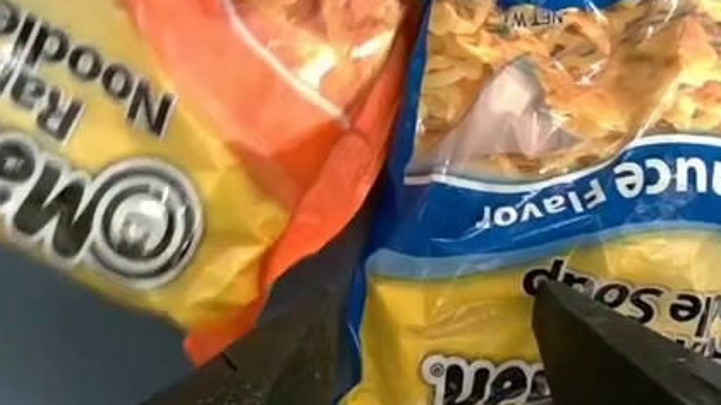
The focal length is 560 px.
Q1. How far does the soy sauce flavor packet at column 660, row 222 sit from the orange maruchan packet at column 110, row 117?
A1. They're about 0.102 m apart.

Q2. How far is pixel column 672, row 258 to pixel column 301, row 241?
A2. Best guess: 0.070 m.

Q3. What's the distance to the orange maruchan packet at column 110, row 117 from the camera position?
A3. The orange maruchan packet at column 110, row 117 sits about 0.104 m away.

